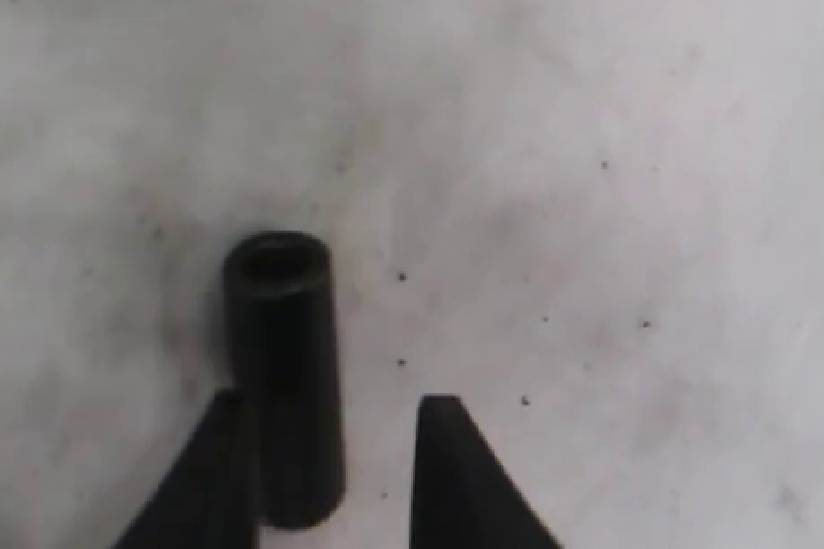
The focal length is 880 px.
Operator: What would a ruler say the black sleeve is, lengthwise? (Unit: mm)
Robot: 52 millimetres
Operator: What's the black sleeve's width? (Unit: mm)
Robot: 18 millimetres
